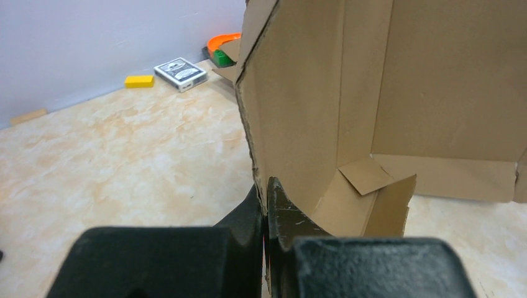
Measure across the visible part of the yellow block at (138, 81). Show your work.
Physical span ≈ 5.4 cm
Edges: (125, 81), (153, 81)
Span in the image = 153 - 125 = 28 px
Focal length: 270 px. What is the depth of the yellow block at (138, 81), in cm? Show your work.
Distance from the camera = focal length · physical span / span in the image = 270 · 5.4 / 28 = 52.1 cm
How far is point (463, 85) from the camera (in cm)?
31.3
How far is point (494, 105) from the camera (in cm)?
32.1
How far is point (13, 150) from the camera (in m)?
0.392
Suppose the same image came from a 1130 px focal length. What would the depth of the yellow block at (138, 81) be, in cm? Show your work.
Distance from the camera = focal length · physical span / span in the image = 1130 · 5.4 / 28 = 217.9 cm
